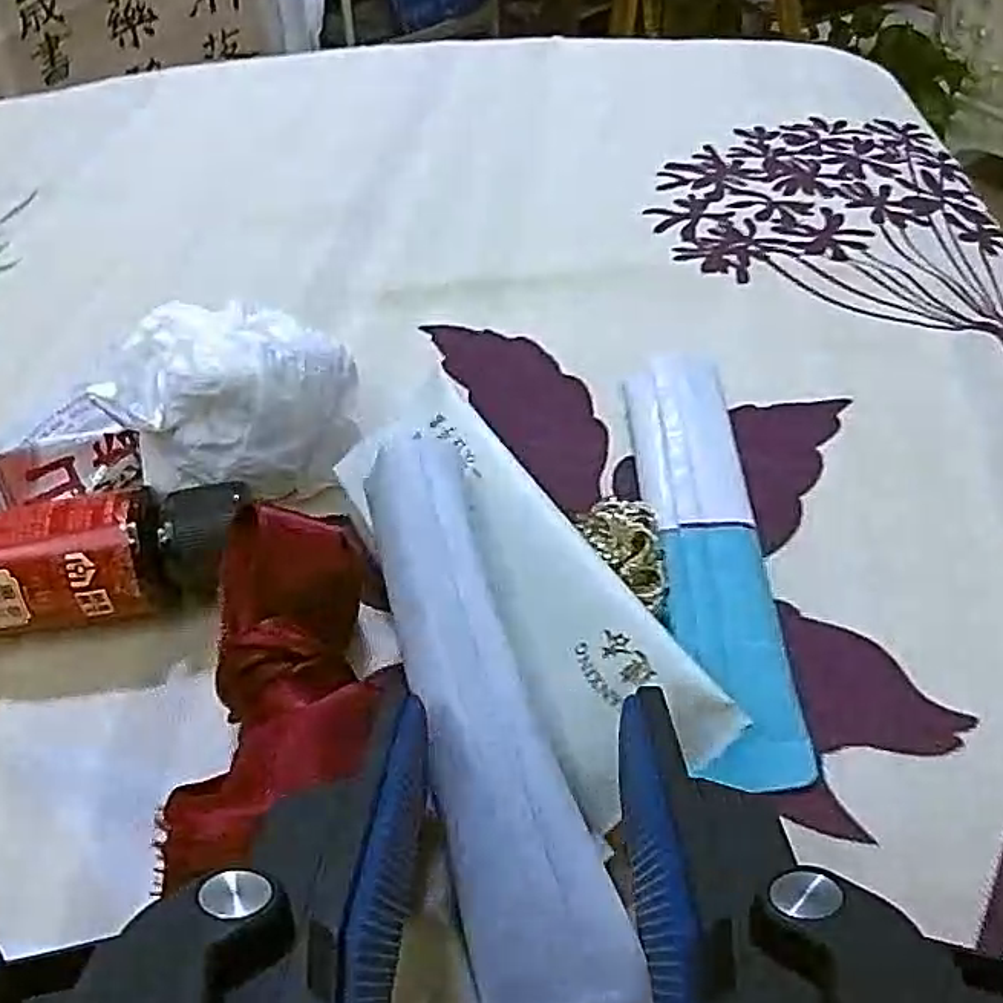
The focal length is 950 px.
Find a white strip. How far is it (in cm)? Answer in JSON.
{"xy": [688, 460], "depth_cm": 17.7}
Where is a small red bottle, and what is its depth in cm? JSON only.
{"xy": [109, 556], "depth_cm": 15.5}
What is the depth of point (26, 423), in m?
0.212
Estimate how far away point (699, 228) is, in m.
0.248
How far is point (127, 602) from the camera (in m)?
0.160
